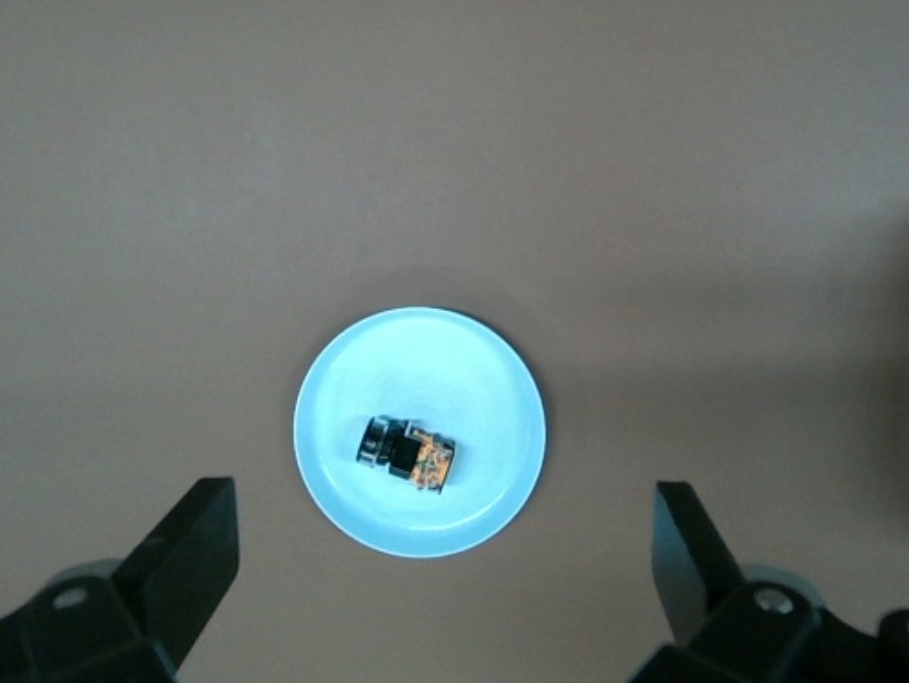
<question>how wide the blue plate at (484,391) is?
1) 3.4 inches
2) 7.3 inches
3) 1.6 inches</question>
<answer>2</answer>
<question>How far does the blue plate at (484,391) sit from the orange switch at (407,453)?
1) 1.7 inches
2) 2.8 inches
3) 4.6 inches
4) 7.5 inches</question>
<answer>2</answer>
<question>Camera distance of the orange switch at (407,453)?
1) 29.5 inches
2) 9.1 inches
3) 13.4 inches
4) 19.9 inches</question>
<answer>4</answer>
